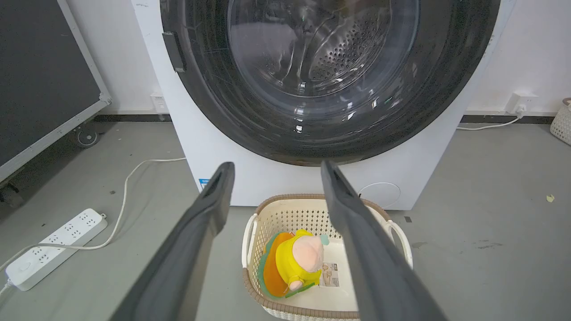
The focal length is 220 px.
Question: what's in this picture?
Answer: a gripper is held over a cream basket with a yellow plush toy in it, in front of a white front-loading washing machine.

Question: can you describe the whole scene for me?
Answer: a white washing machine with a big dark round door stands on a grey floor, with a cream basket holding a yellow plush toy in front of it. a white power strip with a cable lies on the floor to the left, and a dark panel with a light frame stands at the far left. two dark gripper fingers reach in from the bottom.

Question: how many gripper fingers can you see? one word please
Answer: two

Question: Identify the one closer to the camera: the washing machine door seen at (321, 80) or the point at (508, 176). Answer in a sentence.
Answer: That's the washing machine door seen at (321, 80).

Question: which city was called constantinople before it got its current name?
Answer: istanbul

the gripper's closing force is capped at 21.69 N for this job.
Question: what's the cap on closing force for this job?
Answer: the closing force is capped at 21.69 N.

